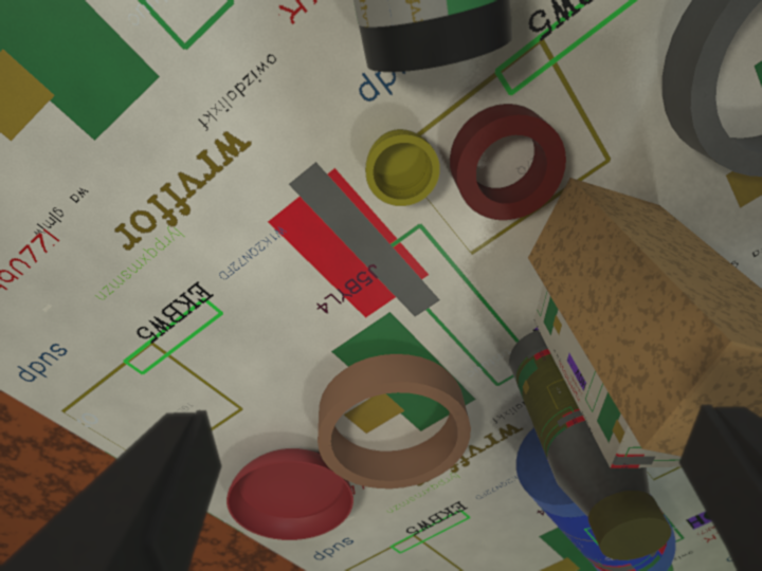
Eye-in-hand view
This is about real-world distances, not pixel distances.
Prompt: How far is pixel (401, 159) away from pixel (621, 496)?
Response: ~7 inches

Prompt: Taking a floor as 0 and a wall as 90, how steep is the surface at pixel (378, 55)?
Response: ~57°

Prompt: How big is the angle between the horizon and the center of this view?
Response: ~57°

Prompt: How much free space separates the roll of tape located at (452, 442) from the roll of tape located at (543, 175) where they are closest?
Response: ~4 inches

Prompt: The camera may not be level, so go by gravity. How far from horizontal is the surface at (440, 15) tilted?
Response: ~3°

